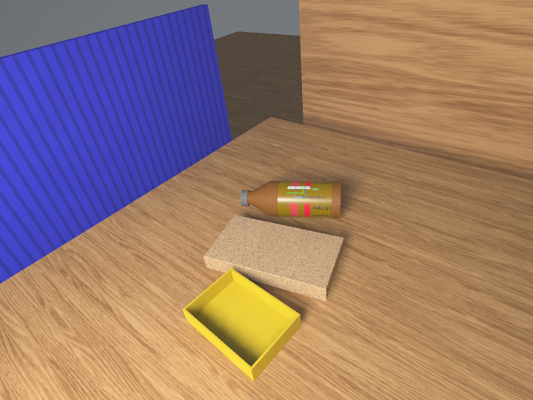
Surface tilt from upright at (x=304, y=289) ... 0 degrees
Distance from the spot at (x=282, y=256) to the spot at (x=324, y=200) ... 13.0 cm
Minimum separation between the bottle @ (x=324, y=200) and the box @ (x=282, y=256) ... 2.5 cm
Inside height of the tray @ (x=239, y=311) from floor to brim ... 2.5 cm
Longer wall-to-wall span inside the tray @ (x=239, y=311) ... 12.6 cm
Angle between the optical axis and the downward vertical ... 53 degrees
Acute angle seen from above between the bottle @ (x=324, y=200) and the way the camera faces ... 76 degrees
